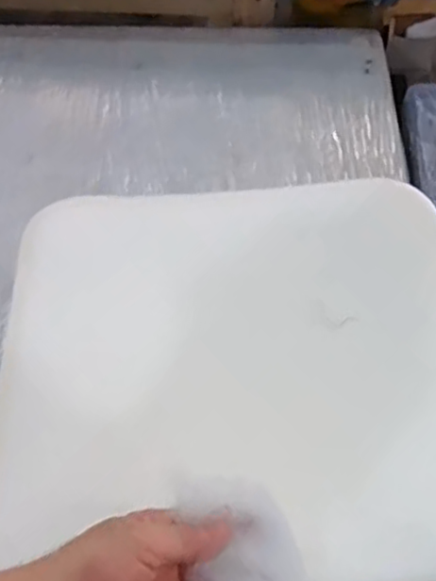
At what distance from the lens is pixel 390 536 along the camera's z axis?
0.57 m

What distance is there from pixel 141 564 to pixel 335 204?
0.41m

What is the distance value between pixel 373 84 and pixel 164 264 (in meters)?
0.67

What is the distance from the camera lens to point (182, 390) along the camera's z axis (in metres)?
0.66

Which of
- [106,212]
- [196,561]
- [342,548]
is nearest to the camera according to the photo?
[196,561]

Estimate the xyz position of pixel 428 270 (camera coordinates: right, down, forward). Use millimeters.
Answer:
(203, -21, 650)

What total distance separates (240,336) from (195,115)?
1.946ft

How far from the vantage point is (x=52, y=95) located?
1.16 metres

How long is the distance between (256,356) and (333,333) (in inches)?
3.04

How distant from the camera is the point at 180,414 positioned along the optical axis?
0.65 meters

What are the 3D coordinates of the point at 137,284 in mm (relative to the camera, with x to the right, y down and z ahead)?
(-84, -7, 688)

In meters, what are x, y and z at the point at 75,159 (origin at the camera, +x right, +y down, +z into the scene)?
(-0.239, -0.219, 1.083)

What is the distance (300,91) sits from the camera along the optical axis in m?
1.16

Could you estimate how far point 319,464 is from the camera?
23.74 inches

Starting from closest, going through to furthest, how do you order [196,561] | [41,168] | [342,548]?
[196,561], [342,548], [41,168]

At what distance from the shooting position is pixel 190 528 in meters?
0.47

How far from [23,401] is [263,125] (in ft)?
2.18

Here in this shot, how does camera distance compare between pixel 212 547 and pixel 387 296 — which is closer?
pixel 212 547

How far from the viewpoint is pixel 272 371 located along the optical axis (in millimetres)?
648

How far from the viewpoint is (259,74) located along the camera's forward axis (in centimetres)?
118.4

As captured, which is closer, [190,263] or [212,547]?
[212,547]

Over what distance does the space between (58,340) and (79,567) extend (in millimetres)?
274

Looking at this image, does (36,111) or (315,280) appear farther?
(36,111)
